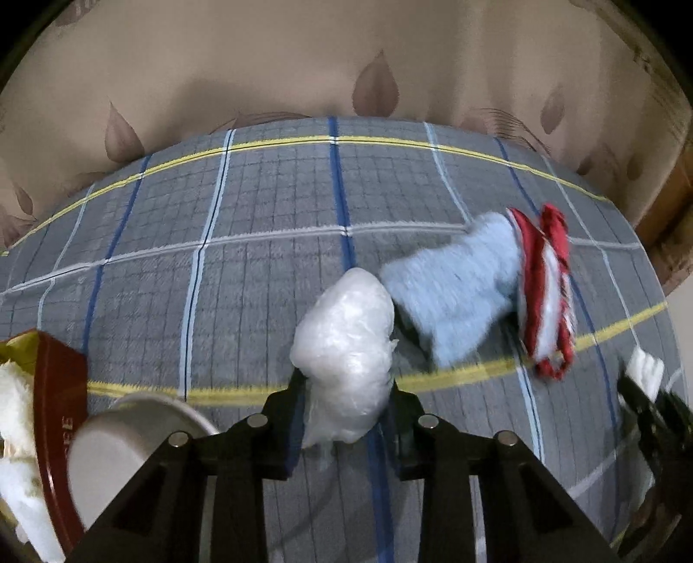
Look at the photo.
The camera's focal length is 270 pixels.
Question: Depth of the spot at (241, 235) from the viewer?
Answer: 0.173 m

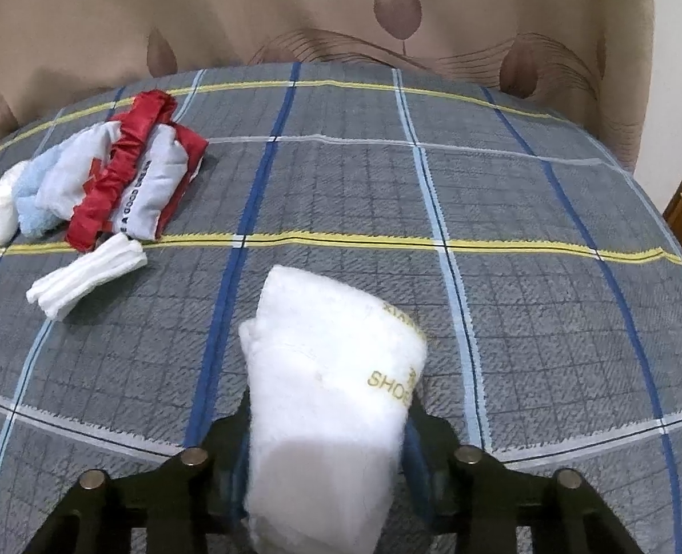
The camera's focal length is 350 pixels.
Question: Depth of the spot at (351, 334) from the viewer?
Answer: 0.100 m

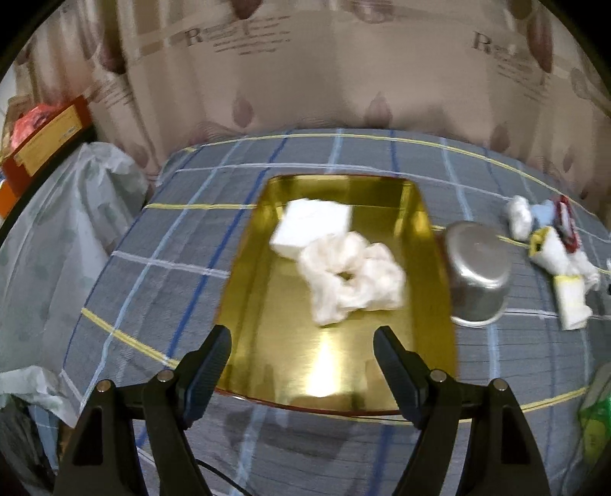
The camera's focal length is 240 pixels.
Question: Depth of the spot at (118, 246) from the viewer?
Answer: 0.298 m

